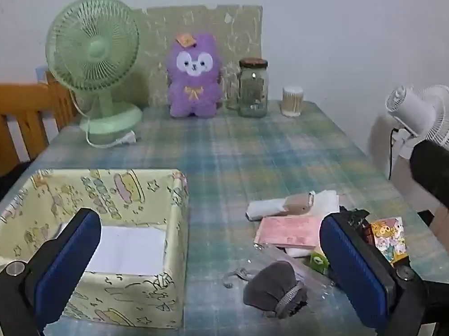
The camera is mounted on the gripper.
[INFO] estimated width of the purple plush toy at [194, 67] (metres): 0.13
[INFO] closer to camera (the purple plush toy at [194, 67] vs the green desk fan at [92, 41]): green desk fan
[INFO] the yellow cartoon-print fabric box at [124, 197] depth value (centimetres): 32
